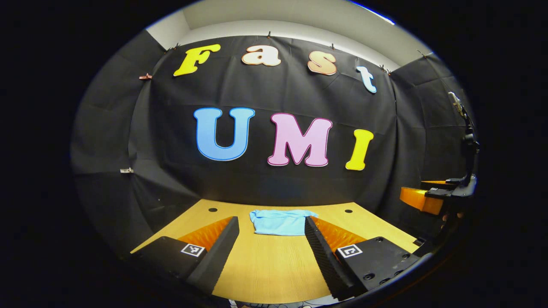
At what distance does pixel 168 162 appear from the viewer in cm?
64.1

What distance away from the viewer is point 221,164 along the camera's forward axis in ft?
2.303

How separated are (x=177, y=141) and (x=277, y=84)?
676 millimetres

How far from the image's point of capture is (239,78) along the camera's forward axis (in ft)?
2.090

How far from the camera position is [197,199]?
2.523ft

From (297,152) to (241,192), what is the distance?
0.412 m

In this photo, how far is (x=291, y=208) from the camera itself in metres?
0.809

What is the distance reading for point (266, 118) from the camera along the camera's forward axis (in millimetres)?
689

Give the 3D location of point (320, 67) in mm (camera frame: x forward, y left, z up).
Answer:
(661, -275, 635)

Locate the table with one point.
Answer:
[274,265]

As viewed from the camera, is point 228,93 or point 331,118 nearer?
point 228,93

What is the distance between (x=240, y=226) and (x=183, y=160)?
0.511 metres

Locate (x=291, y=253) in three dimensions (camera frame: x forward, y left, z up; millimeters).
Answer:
(387, -54, -401)

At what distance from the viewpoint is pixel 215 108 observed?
0.643 m

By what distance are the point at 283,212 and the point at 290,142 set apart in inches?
18.02

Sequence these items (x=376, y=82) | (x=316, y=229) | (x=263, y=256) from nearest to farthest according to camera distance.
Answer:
1. (x=316, y=229)
2. (x=263, y=256)
3. (x=376, y=82)

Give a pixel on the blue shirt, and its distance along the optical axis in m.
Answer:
(280, 222), 0.635 m

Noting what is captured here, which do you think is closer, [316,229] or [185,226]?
[316,229]

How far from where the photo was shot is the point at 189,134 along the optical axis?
2.106 ft
